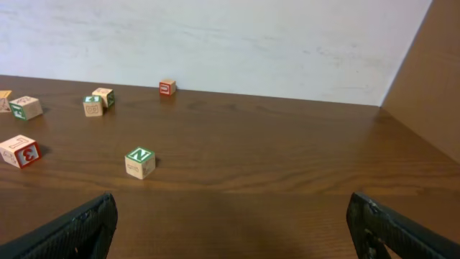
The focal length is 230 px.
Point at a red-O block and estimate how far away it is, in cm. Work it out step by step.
Position in the image: (19, 150)
Opposite edges: (13, 137), (27, 165)
Size in the image = sqrt((27 - 13)^2 + (165 - 137)^2) = 31 px
True size ≈ 4.2 cm
Distance = focal length * true size / size in the image = 230 * 4.2 / 31 = 31.2 cm
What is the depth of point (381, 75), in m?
0.642
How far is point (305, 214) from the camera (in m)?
0.311
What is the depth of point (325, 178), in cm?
38.0
